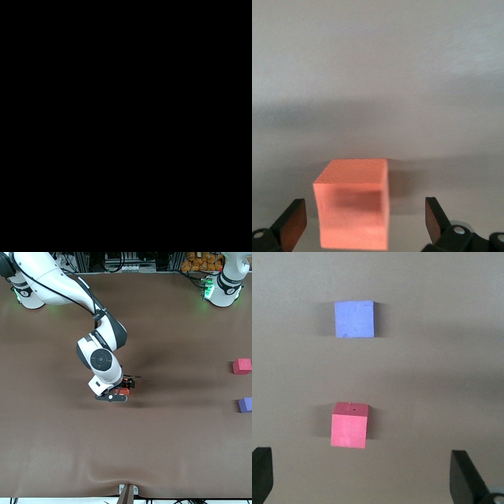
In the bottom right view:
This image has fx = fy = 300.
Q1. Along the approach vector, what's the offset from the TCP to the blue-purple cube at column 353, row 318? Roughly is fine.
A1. about 33 centimeters

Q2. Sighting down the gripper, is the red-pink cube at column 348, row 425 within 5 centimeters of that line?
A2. no

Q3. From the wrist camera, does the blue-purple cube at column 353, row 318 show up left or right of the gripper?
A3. left

